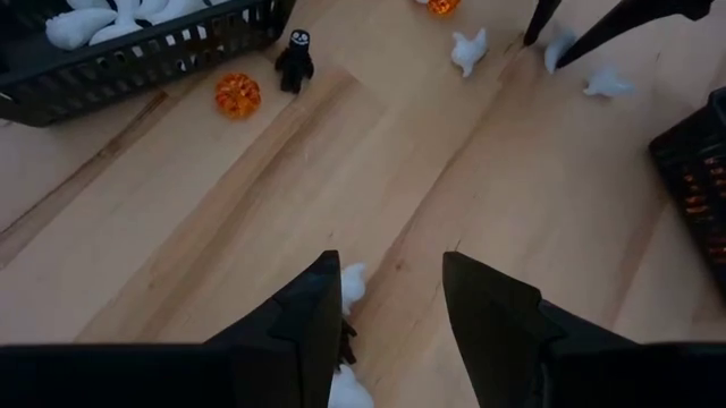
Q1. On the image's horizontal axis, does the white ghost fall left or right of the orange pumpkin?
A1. right

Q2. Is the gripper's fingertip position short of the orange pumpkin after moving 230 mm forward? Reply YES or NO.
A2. NO

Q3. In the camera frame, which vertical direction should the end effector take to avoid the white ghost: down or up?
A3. up

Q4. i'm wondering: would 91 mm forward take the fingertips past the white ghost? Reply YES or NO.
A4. YES

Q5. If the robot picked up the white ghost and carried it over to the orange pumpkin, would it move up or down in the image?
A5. up

